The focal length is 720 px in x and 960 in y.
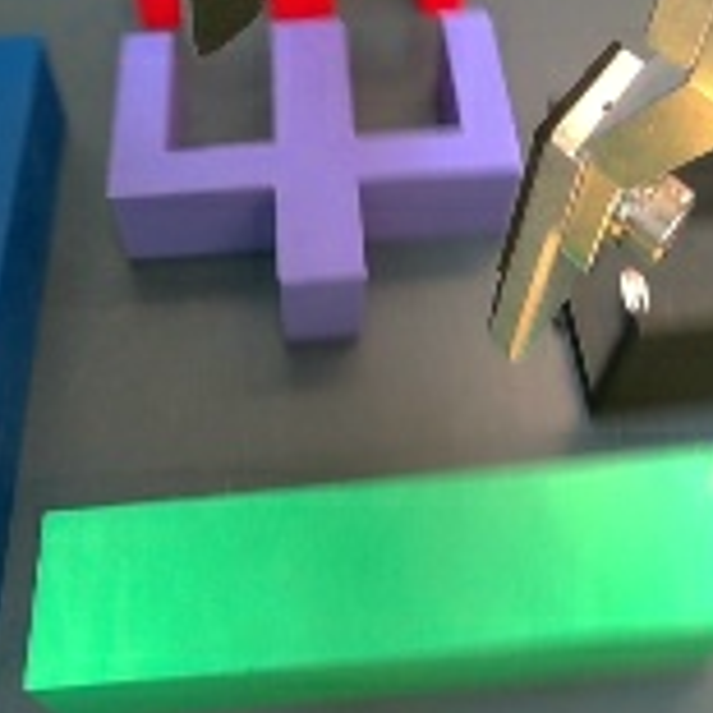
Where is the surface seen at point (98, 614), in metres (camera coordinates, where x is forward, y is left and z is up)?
(0.195, 0.070, -0.052)

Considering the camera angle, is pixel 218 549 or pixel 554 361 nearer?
pixel 218 549

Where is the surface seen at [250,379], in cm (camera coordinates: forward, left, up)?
(26.6, 3.9, -0.6)

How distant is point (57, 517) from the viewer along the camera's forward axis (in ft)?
0.67

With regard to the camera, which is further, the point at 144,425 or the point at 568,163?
the point at 144,425

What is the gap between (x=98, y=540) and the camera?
0.666 feet

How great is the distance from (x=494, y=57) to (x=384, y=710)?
192 millimetres

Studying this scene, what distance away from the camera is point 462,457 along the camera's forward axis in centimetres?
25.8

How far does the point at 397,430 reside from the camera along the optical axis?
261 mm

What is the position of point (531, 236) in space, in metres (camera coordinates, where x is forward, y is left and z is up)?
(0.127, -0.030, 0.016)

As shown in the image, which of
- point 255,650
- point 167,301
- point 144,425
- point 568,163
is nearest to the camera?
point 568,163

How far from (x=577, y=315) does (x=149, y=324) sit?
0.16 metres

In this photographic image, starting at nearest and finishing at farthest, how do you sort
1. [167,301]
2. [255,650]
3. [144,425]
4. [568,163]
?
1. [568,163]
2. [255,650]
3. [144,425]
4. [167,301]

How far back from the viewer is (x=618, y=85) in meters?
0.11

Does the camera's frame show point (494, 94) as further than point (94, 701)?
Yes

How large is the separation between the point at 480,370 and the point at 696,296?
0.09 metres

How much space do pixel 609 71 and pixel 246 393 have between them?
17.5 cm

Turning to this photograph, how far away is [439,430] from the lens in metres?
0.26

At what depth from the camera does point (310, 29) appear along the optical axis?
29.6 cm

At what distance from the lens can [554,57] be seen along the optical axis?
338 mm

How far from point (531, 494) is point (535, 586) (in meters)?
0.02

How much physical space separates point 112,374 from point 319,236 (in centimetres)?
8.7

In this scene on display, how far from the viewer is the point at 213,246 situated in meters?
0.28
